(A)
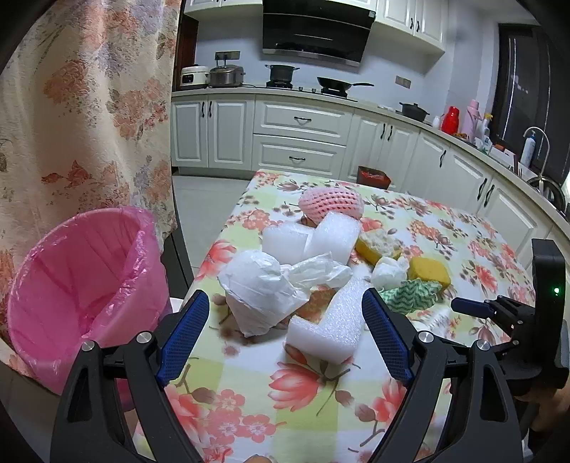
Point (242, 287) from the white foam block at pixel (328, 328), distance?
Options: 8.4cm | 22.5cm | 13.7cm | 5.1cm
8.4cm
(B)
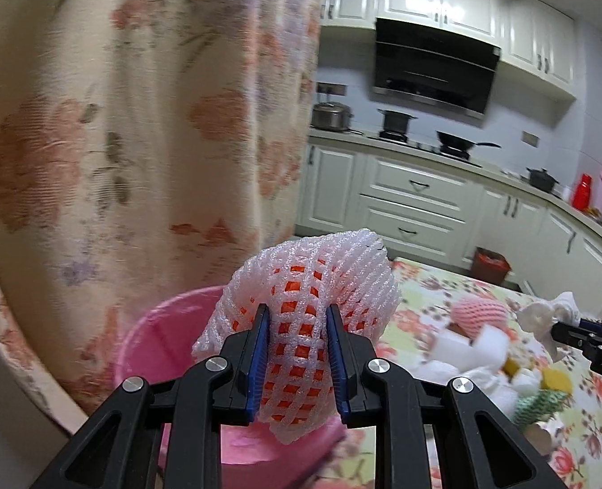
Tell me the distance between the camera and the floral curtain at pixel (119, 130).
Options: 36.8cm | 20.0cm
20.0cm
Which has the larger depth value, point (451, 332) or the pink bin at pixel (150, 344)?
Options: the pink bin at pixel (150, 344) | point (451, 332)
point (451, 332)
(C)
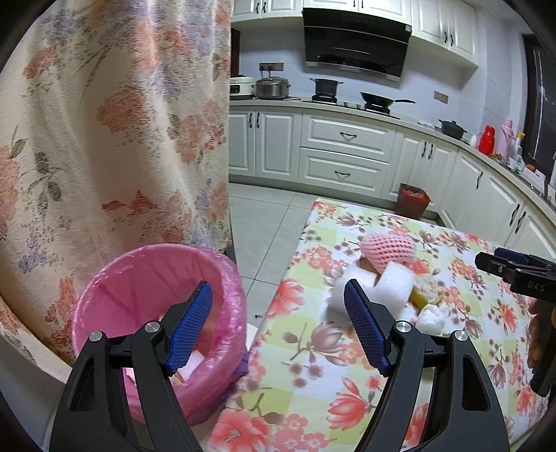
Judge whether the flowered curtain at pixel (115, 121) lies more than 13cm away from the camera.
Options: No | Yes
Yes
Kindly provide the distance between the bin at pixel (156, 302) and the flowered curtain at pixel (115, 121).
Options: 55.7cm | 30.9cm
30.9cm
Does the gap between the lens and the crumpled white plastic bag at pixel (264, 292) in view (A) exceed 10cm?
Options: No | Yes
Yes
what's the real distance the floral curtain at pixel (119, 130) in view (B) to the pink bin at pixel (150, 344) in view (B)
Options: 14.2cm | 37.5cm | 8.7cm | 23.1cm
23.1cm
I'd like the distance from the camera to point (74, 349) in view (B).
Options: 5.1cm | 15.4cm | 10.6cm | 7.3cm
15.4cm
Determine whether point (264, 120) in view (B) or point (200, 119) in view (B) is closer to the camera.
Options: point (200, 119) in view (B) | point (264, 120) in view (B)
point (200, 119) in view (B)
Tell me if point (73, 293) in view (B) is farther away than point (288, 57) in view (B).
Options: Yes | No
No
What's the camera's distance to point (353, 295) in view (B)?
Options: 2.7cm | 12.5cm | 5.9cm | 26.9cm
12.5cm
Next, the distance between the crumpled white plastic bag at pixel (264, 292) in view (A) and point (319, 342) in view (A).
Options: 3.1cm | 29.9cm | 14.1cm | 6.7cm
6.7cm
